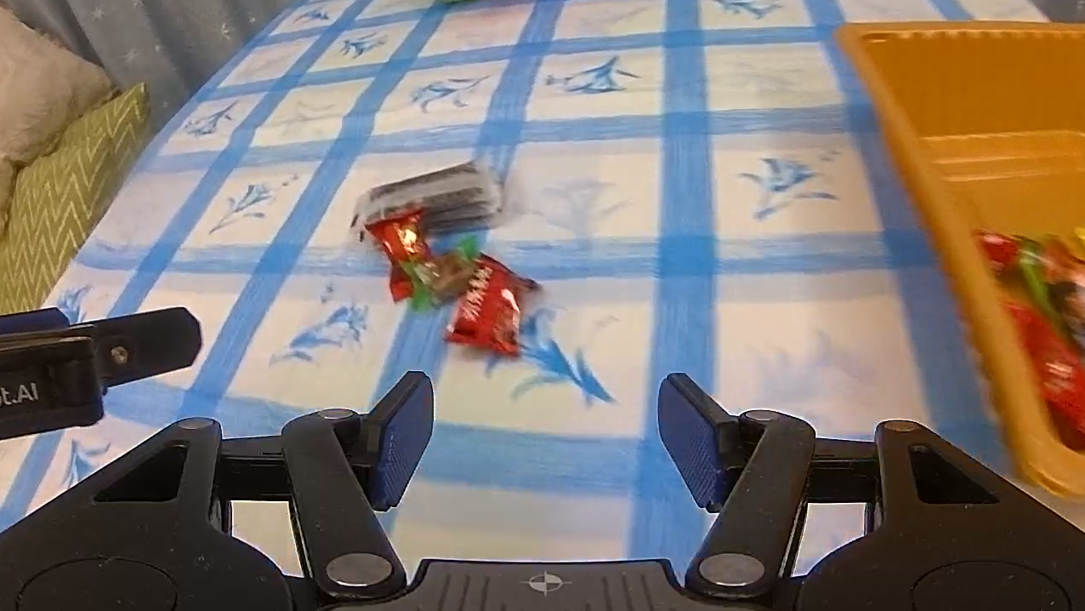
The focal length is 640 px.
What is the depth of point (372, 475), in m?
0.088
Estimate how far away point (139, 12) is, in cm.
93.1
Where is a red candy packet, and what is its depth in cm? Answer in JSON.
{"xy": [486, 319], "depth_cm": 27.9}
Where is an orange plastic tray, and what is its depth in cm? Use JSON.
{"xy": [1030, 131], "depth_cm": 30.3}
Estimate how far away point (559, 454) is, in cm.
23.7
